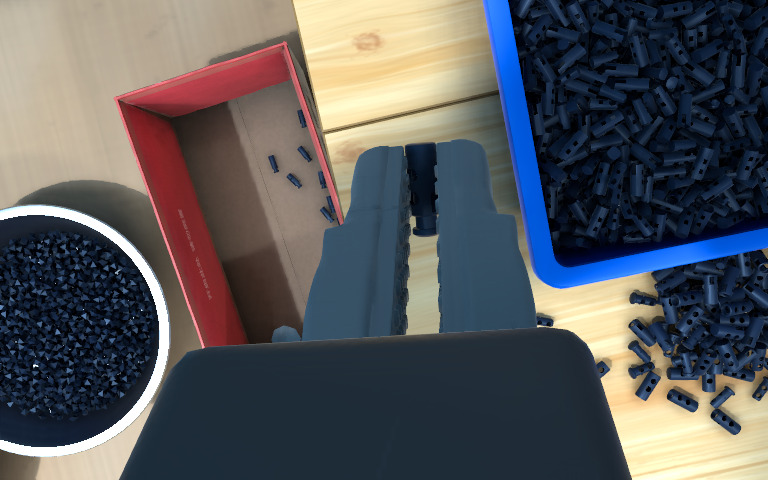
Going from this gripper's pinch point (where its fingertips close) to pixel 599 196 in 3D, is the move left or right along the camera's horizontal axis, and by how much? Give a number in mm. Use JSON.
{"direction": "right", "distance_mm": 105}

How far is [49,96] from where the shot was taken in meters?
0.881

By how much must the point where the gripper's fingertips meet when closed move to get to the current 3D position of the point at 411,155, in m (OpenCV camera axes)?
(-0.003, -0.004, -0.004)

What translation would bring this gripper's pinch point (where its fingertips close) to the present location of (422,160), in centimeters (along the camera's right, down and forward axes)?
(0.0, -0.3, -0.4)

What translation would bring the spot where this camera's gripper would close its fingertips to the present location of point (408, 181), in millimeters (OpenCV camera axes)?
(-4, 2, -5)

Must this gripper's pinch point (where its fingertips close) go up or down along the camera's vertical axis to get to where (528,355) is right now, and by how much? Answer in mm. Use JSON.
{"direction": "down", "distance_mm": 23}

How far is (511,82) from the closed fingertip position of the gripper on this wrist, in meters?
0.204

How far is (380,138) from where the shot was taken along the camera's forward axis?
0.409m

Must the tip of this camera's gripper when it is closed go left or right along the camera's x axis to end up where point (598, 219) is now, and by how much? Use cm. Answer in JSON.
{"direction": "right", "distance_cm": 10.6}

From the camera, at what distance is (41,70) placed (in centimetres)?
87.9

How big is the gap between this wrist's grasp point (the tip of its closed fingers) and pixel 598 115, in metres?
0.232

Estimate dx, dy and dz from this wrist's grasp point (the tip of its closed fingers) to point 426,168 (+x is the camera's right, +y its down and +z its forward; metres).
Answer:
(0.001, -0.001, -0.004)

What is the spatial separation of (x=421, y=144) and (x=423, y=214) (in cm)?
1.7

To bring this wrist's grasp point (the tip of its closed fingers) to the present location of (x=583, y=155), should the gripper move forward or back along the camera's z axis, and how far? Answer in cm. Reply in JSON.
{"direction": "forward", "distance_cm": 19.6}

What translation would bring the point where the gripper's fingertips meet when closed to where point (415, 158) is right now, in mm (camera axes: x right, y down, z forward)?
(-2, -4, -4)

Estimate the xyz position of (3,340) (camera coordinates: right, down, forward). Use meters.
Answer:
(-0.470, 0.124, 0.861)

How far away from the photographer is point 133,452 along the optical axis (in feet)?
0.147

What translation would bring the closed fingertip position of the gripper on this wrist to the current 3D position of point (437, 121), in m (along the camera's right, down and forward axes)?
(0.022, -0.054, 0.242)
